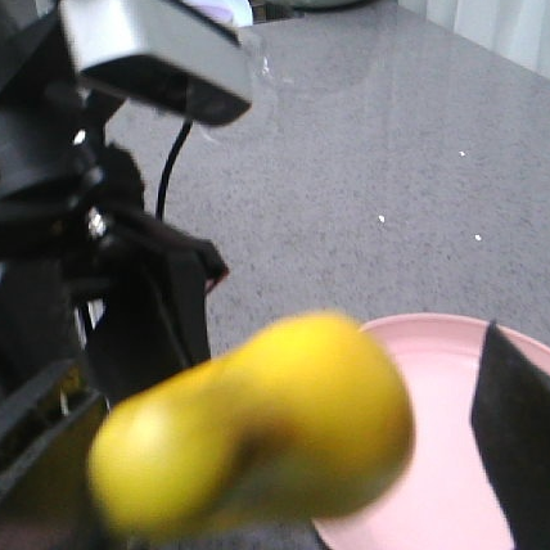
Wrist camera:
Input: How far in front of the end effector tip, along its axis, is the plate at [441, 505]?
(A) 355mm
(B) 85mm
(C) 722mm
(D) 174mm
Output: D
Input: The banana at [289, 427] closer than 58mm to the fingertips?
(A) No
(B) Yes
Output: B
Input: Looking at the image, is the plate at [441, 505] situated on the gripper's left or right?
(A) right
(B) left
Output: A
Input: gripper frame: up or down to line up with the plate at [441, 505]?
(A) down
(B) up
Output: A
